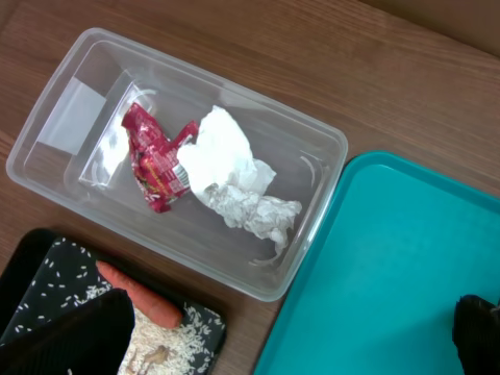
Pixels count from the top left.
Compute the displacement from the fingertips to the carrot @ (158, 308) in the end-effector frame.
Go 16 centimetres left, 23 centimetres down and 22 centimetres forward.
Estimate the straight-line distance from the gripper tips to the red wrapper @ (160, 173).
36 centimetres away.
